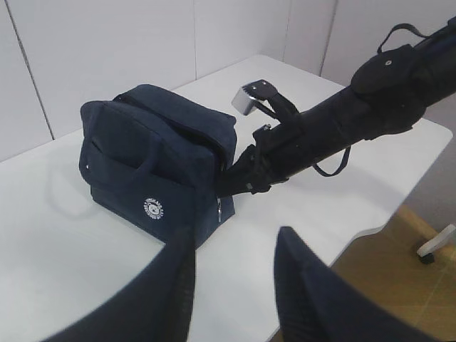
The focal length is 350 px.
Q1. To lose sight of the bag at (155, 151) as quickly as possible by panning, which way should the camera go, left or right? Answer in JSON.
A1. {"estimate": "right"}

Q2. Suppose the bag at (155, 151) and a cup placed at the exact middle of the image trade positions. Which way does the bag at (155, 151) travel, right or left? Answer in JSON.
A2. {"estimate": "right"}

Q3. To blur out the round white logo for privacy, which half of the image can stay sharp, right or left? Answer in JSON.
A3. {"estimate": "right"}

